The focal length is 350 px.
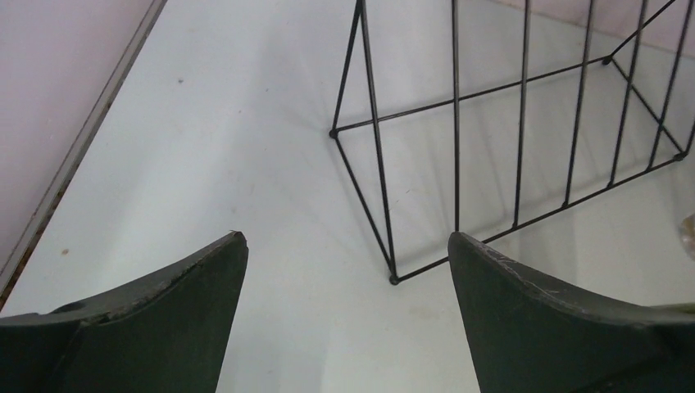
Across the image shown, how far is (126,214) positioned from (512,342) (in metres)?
0.395

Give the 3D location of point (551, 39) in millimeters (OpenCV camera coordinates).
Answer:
(345, -271, 599)

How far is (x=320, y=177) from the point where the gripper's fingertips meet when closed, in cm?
28.1

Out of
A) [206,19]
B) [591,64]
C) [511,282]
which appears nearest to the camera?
[511,282]

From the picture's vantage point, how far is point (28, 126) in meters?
0.351

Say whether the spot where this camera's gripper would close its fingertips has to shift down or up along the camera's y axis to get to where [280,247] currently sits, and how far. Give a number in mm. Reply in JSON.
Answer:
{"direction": "down", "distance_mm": 37}

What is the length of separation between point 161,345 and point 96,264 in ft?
1.111

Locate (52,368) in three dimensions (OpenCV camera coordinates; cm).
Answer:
(-4.7, 2.7, 5.5)

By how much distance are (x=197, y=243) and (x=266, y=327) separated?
0.376 feet

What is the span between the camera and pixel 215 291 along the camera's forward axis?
0.378 ft

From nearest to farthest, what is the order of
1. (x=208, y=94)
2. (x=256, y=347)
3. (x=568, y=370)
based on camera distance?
(x=568, y=370), (x=256, y=347), (x=208, y=94)

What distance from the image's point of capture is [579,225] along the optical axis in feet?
1.534

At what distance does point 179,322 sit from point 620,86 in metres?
0.737

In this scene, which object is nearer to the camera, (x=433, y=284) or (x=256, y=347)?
(x=256, y=347)

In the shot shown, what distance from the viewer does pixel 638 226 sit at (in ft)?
1.588

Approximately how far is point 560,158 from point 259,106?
0.428m

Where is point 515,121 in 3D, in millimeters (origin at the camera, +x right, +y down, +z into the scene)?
(244, -111, 515)

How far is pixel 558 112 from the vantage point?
537 mm

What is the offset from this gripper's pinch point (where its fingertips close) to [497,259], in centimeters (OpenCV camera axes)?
(4.7, 0.2, -4.2)

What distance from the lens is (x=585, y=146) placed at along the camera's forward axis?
1.710 ft

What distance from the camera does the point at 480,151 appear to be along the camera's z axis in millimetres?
483

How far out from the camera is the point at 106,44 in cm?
43.2

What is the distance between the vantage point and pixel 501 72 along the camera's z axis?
1.793 ft

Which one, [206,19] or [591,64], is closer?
[206,19]

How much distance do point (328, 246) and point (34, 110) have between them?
1.090 feet

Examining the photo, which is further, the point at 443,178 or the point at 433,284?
the point at 443,178

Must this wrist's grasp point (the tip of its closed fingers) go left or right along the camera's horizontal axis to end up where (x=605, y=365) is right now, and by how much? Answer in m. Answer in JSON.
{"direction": "right", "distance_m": 0.045}
